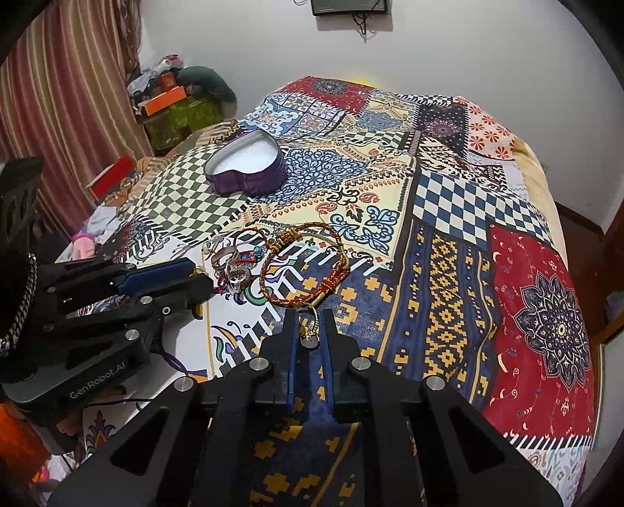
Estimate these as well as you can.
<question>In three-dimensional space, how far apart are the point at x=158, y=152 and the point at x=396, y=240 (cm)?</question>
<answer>Approx. 194.4 cm.</answer>
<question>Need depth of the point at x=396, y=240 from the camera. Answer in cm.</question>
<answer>Approx. 17.1 cm.</answer>
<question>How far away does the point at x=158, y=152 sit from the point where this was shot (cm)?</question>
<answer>Approx. 148.3 cm.</answer>
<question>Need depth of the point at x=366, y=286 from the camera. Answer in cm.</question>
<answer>Approx. 13.8 cm.</answer>
